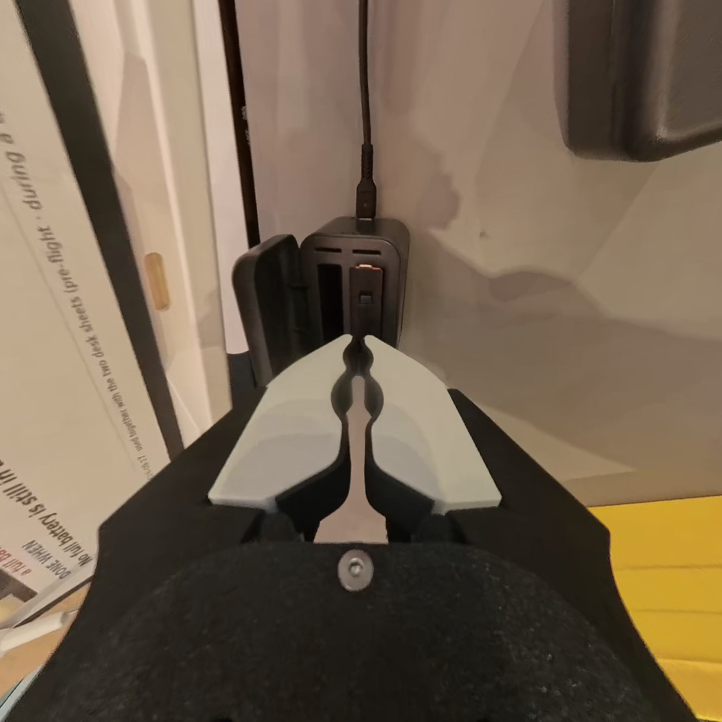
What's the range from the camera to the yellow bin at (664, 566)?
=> 8.2 inches
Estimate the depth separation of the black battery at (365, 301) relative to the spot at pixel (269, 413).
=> 2.4 inches
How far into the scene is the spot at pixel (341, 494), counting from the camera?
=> 2.9 inches
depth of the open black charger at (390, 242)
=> 5.1 inches
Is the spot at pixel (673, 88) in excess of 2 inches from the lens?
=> yes
